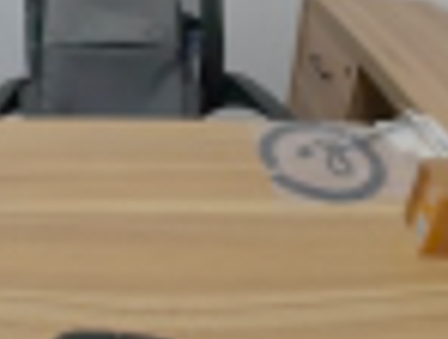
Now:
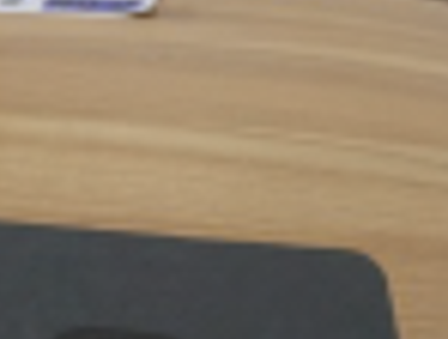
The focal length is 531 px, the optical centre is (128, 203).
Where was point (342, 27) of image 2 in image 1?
[95, 175]
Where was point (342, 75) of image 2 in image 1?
[66, 229]
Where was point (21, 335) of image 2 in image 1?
out of view
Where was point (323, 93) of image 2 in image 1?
[39, 250]
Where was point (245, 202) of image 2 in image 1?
out of view
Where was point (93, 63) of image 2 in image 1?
out of view
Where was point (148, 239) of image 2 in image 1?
out of view
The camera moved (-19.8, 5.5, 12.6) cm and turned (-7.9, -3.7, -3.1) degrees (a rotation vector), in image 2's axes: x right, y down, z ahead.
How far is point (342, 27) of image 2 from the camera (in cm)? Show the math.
Match in image 1: (95, 175)
Lens distortion: too large to triangulate
Depth by eye: about 45.6 cm
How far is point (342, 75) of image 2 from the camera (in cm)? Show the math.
Match in image 1: (66, 229)
Lens distortion: too large to triangulate
Depth by eye: about 39.4 cm
